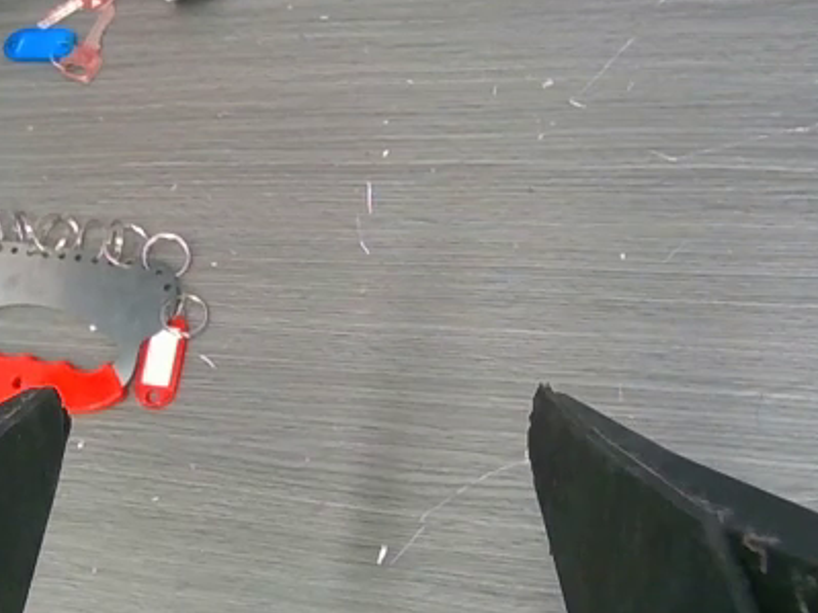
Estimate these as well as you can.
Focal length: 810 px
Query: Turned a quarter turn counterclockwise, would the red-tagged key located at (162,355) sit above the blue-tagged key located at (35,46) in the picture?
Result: yes
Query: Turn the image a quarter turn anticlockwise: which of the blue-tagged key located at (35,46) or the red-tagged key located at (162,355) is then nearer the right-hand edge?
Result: the red-tagged key
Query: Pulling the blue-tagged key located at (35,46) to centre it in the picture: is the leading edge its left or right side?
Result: right
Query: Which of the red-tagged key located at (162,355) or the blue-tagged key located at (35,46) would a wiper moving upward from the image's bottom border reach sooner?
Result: the red-tagged key
